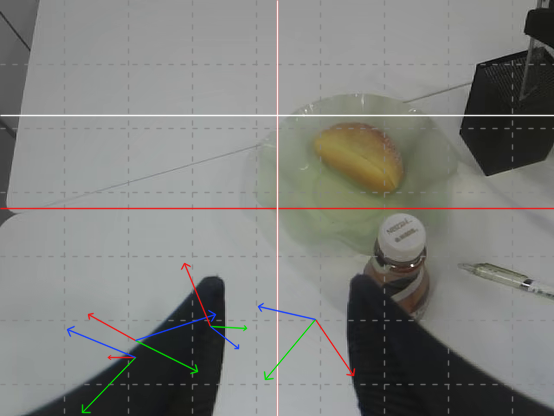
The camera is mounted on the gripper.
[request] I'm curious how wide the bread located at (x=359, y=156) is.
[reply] 6.4 cm.
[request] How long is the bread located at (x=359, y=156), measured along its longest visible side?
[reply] 10.7 cm.
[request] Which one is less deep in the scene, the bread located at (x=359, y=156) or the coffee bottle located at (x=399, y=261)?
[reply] The coffee bottle.
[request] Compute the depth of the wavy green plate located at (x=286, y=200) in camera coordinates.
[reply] 49.2 cm.
